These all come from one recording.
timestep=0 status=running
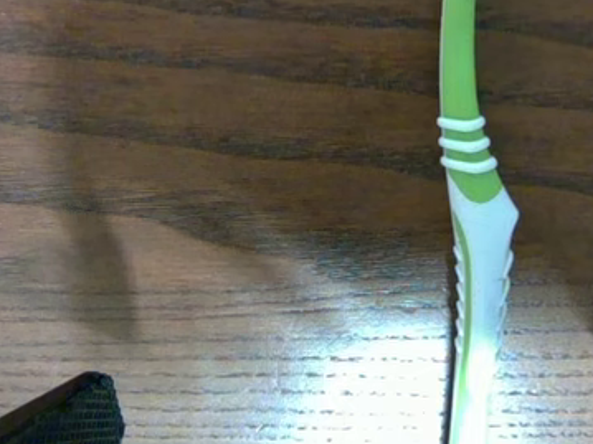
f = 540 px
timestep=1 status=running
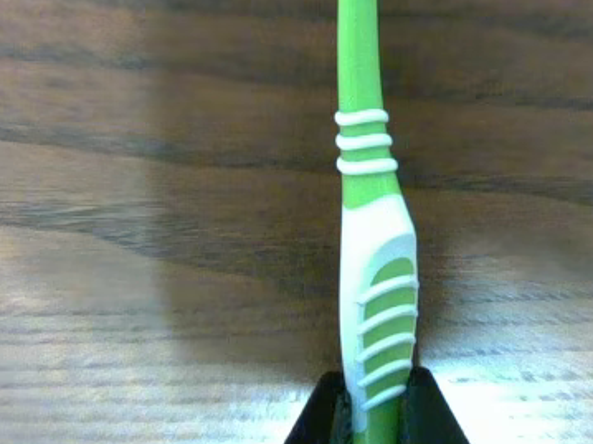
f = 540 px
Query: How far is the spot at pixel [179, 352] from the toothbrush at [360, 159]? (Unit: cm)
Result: 5.1 centimetres.
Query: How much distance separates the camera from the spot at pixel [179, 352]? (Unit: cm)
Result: 10.3 centimetres.
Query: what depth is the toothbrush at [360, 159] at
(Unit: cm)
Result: 8.1 centimetres.
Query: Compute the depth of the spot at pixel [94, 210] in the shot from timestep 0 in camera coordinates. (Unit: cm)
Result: 10.7 centimetres.
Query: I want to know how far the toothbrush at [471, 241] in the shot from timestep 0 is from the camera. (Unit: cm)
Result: 9.4 centimetres.
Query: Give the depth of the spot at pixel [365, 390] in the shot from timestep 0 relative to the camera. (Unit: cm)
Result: 11.0 centimetres.
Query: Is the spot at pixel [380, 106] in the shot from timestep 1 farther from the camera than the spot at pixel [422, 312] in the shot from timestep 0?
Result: No.
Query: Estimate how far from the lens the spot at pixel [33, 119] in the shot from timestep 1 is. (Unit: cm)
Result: 9.4 centimetres.
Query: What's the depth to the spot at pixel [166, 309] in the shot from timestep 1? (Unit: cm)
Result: 10.1 centimetres.
